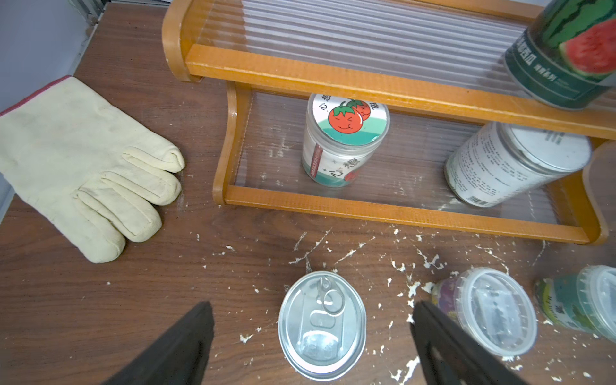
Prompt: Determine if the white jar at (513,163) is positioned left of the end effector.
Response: no

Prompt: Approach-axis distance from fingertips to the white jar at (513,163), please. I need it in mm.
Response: About 144 mm along the axis.

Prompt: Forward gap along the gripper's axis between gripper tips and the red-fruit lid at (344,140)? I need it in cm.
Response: 14 cm along the approach axis.

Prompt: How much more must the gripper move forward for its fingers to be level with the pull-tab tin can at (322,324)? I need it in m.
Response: Still 0.05 m.

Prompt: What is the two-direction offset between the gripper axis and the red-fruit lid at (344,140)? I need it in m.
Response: You'd move 0.03 m right and 0.04 m up.

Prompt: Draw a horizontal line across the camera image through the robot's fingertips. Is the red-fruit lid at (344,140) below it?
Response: No.

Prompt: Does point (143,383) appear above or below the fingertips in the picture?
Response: Point (143,383) appears below the fingertips in the picture.

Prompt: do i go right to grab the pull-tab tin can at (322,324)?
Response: yes

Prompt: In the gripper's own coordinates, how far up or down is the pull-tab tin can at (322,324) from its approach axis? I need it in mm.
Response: You'd move 90 mm down.

